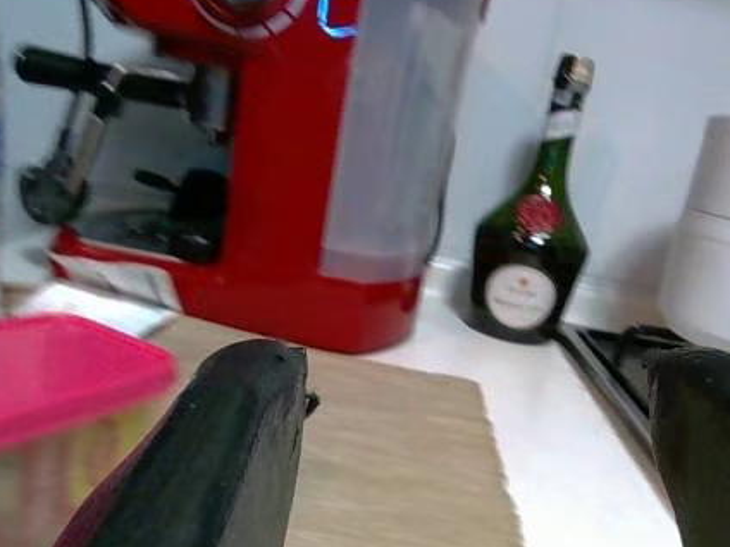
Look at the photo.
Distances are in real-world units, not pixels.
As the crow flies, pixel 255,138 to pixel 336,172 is 56 mm.
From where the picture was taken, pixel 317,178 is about 454 mm away.
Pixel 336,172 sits 454 mm from the camera.
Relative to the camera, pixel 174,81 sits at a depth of 514 mm.
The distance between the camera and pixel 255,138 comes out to 455 mm.
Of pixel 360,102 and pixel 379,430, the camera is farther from pixel 360,102.
